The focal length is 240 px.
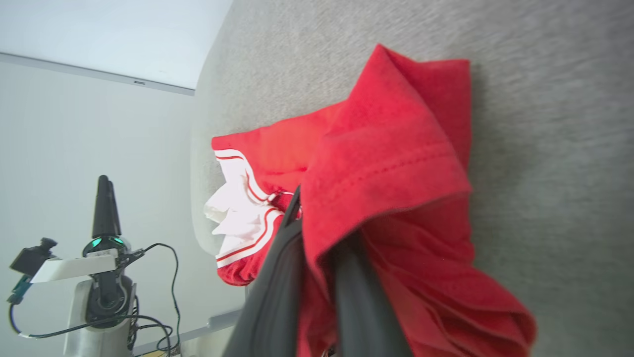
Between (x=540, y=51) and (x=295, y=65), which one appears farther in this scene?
(x=295, y=65)

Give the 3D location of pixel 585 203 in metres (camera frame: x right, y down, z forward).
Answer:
(0.105, 0.010, 0.089)

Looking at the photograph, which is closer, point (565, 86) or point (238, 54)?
point (565, 86)

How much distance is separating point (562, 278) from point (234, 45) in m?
0.425

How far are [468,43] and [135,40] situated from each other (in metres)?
0.990

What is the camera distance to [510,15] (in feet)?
0.332

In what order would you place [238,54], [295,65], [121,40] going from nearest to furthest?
1. [295,65]
2. [238,54]
3. [121,40]

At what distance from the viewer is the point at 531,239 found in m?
0.103

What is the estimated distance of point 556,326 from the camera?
9.8cm

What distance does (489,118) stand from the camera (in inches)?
4.36

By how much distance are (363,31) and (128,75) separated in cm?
114.1

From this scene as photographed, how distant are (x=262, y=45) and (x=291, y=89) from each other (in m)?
0.097

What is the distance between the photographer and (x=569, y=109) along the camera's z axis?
90 millimetres

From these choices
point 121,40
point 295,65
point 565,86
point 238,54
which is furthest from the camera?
point 121,40

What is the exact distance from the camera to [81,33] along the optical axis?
0.711m

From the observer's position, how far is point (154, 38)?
0.749m

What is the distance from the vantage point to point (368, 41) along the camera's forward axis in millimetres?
159

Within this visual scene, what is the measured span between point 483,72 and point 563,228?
0.247 ft

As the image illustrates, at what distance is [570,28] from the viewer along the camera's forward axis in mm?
87

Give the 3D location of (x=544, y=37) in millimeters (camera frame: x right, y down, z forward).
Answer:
(94, -57, 94)

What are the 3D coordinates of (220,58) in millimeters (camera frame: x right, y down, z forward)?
(-168, -209, 423)

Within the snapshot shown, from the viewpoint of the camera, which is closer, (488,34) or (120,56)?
(488,34)

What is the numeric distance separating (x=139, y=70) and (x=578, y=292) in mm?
1228
